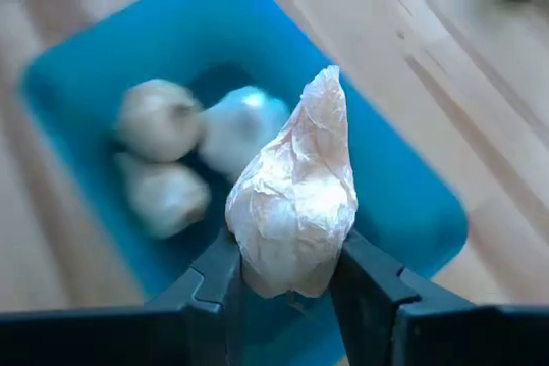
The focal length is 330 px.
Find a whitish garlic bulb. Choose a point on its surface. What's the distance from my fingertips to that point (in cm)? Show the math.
Where the fingertips would meet: pixel (296, 240), depth ≈ 10.9 cm
Whitish garlic bulb: pixel (168, 193), depth ≈ 16.5 cm
Ahead = object depth − fingertip depth = 16.5 − 10.9 = 5.6 cm
Right of the fingertips ≈ -5.9 cm
Down from the fingertips ≈ -1.4 cm
Distance = √(ahead² + right² + down²) = √(5.6² + (-5.9)² + (-1.4)²) = 8.3 cm
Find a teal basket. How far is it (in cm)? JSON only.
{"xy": [218, 45], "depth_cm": 21.1}
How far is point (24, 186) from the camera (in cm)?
20.3
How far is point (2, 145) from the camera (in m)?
0.210
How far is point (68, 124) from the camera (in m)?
0.171
